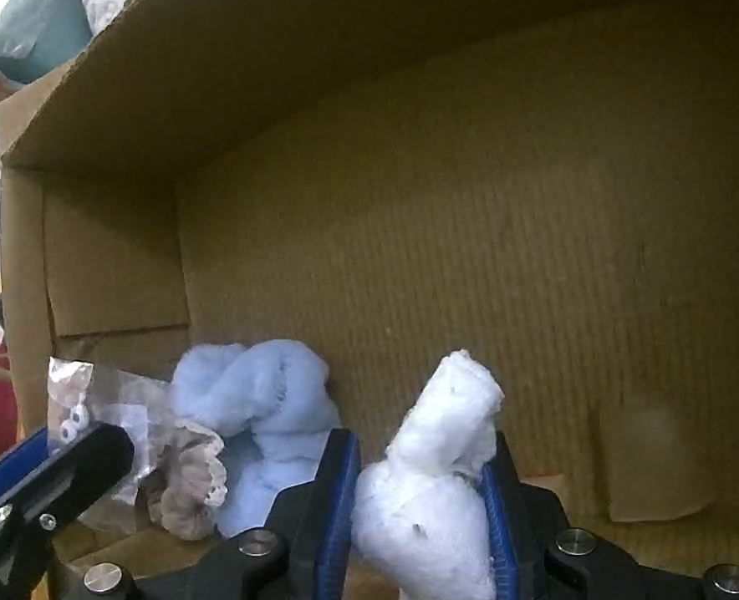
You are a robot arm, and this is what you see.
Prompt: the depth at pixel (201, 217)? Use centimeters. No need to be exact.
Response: 25 centimeters

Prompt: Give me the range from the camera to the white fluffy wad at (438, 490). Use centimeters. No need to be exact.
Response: 10 centimeters

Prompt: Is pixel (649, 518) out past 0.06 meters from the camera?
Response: yes

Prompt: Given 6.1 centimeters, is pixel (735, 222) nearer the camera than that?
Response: no

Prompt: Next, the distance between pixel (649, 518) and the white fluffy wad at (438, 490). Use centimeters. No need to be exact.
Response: 9 centimeters

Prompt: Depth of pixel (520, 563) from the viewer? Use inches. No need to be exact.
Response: 3 inches

